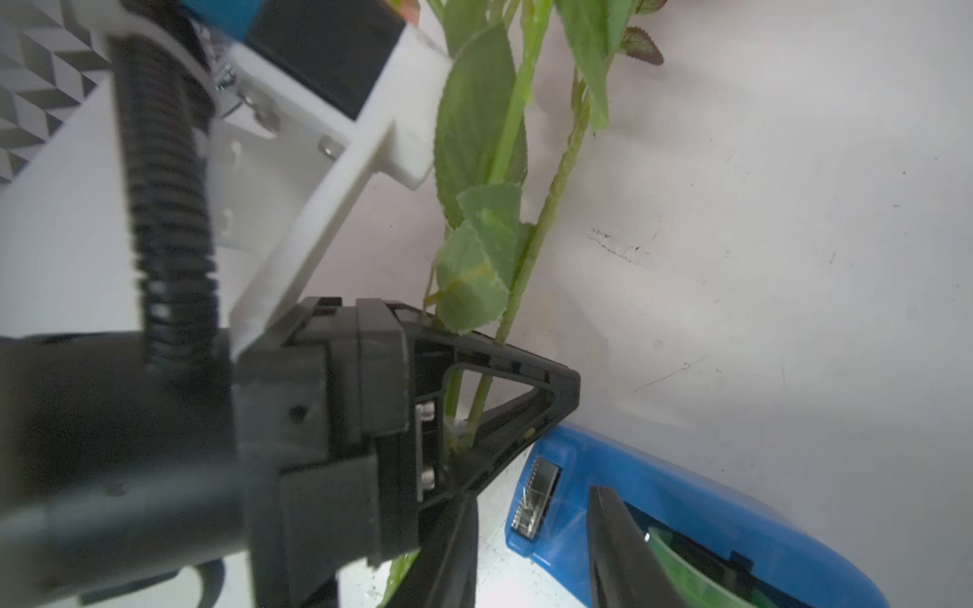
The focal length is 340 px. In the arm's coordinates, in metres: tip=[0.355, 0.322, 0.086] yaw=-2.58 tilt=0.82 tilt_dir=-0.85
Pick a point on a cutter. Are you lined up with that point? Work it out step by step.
Cutter: at (536, 494)
Going straight down, the gripper lands at: (526, 485)
Gap right in the picture: about 0.004 m
Gap up in the picture: about -0.004 m
Picture right, in the arm's axes = (cos(yaw), sin(yaw)) = (cos(-2.58), sin(-2.58)) = (-0.846, -0.533)
Picture up, in the arm's axes = (-sin(yaw), cos(yaw)) = (0.533, -0.846)
Move = gap right * picture right + gap up * picture up = 0.004 * (-0.846, -0.533) + (-0.004) * (0.533, -0.846) = (-0.006, 0.001) m
Goal = tip + move = (0.355, 0.322) + (-0.006, 0.001) = (0.349, 0.323) m
Length of the move = sqrt((-0.006)^2 + 0.001^2) = 0.006 m
Lined up (within 0.02 m)? 0.006 < 0.02, so yes
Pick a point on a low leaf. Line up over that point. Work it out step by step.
Low leaf: at (468, 284)
Going straight down, the gripper lands at: (526, 485)
Gap right in the picture: about -0.009 m
Gap up in the picture: about 0.054 m
Picture right, in the arm's axes = (cos(yaw), sin(yaw)) = (cos(-2.58), sin(-2.58)) = (-0.846, -0.533)
Picture up, in the arm's axes = (-sin(yaw), cos(yaw)) = (0.533, -0.846)
Move = gap right * picture right + gap up * picture up = -0.009 * (-0.846, -0.533) + 0.054 * (0.533, -0.846) = (0.036, -0.041) m
Goal = tip + move = (0.355, 0.322) + (0.036, -0.041) = (0.391, 0.281) m
Length of the move = sqrt(0.036^2 + (-0.041)^2) = 0.055 m
Lined up already (within 0.02 m)? 0.055 >= 0.02, so no
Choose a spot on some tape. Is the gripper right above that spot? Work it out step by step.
Tape: at (684, 505)
Going straight down, the gripper lands at: (526, 485)
Gap right in the picture: about 0.055 m
Gap up in the picture: about -0.004 m
Picture right, in the arm's axes = (cos(yaw), sin(yaw)) = (cos(-2.58), sin(-2.58)) = (-0.846, -0.533)
Picture up, in the arm's axes = (-sin(yaw), cos(yaw)) = (0.533, -0.846)
Move = gap right * picture right + gap up * picture up = 0.055 * (-0.846, -0.533) + (-0.004) * (0.533, -0.846) = (-0.049, -0.026) m
Goal = tip + move = (0.355, 0.322) + (-0.049, -0.026) = (0.306, 0.296) m
Length of the move = sqrt((-0.049)^2 + (-0.026)^2) = 0.055 m
Lined up (within 0.02 m)? 0.055 >= 0.02, so no
